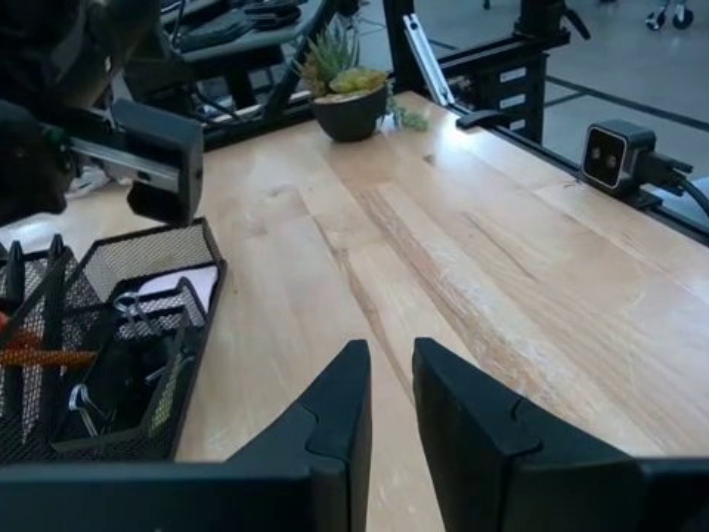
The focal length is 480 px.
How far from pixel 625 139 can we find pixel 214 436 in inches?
14.28

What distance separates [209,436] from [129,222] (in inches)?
14.22

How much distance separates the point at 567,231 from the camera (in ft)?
1.231

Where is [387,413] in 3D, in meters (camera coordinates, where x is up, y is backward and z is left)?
(-0.083, -0.268, -0.018)

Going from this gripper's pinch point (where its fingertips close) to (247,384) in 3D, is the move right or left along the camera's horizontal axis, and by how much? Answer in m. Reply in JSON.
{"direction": "left", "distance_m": 0.077}

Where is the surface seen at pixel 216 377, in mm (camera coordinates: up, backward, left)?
(-75, -318, 93)

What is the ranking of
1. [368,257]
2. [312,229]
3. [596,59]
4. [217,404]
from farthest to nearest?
1. [596,59]
2. [312,229]
3. [368,257]
4. [217,404]

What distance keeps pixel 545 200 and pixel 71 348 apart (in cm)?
38.1

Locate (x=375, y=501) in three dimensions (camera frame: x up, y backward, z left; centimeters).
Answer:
(-11.3, -22.8, -1.0)

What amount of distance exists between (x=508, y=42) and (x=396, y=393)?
0.717 meters

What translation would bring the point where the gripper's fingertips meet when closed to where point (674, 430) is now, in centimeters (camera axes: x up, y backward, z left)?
(-5.9, -12.0, -14.5)

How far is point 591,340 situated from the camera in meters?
0.283

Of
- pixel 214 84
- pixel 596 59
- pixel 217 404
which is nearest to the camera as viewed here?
pixel 217 404

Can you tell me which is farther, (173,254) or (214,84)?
(214,84)

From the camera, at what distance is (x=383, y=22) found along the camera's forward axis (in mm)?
749

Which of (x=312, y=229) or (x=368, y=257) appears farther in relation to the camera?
(x=312, y=229)

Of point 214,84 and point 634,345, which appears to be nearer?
point 634,345

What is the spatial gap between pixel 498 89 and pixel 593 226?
499 mm

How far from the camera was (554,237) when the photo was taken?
373 millimetres

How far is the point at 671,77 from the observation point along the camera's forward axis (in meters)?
3.012

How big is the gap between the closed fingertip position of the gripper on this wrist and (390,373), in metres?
0.189

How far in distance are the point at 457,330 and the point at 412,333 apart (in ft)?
0.094

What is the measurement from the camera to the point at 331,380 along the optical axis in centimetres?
8.2

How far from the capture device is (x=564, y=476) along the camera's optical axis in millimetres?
46

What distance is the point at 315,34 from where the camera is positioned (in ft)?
2.202

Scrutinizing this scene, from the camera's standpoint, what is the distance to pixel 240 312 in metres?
0.371

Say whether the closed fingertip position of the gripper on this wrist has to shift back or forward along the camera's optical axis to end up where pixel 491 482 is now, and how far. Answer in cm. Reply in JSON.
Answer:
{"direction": "back", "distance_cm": 4.6}
